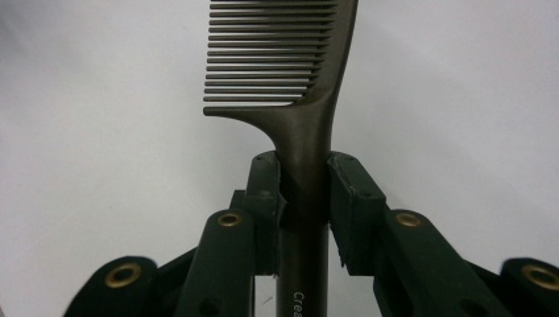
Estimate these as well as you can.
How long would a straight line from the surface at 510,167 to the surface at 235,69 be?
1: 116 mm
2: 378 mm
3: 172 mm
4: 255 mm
3
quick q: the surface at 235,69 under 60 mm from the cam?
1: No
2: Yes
1
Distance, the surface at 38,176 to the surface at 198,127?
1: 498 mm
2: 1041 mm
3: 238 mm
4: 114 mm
4
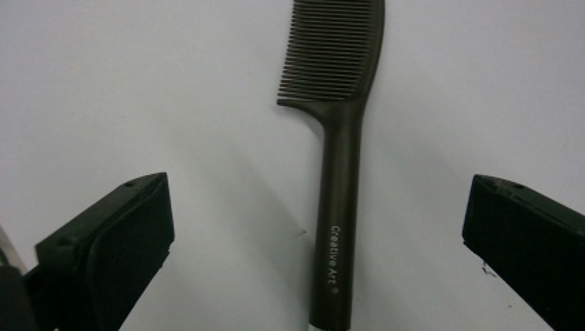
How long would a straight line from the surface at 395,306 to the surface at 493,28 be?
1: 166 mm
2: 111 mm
1
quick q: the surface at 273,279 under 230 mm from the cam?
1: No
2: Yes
2
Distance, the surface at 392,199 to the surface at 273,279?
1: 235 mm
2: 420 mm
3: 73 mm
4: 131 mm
3
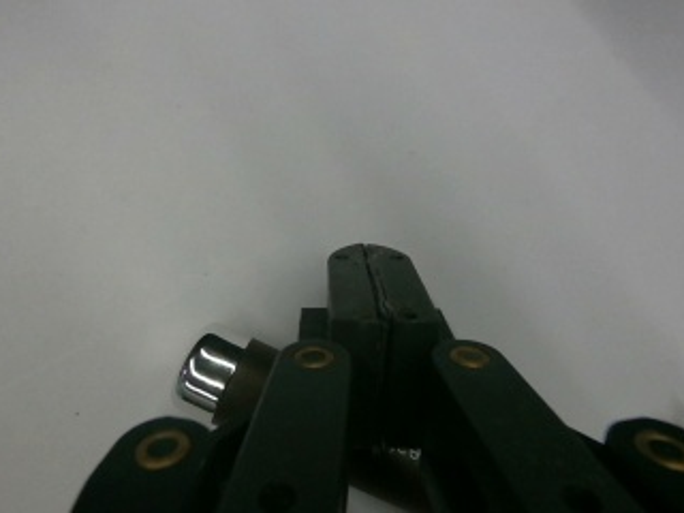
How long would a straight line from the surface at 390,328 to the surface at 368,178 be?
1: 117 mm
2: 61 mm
2
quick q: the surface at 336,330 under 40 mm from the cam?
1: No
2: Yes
1
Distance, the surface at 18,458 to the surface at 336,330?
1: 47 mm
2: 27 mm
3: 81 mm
3
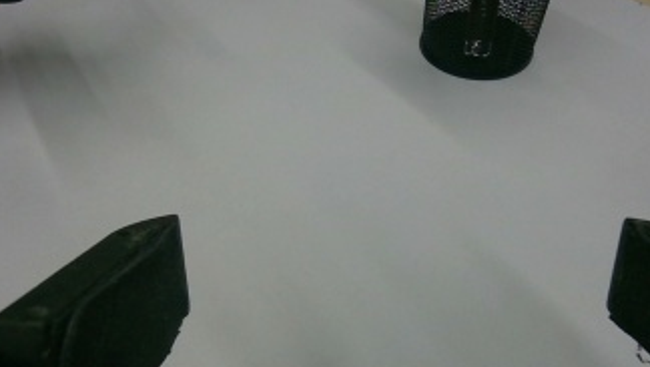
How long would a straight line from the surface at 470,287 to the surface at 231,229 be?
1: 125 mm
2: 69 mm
1
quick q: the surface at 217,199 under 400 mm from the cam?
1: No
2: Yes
2
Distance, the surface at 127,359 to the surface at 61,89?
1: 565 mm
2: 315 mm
2
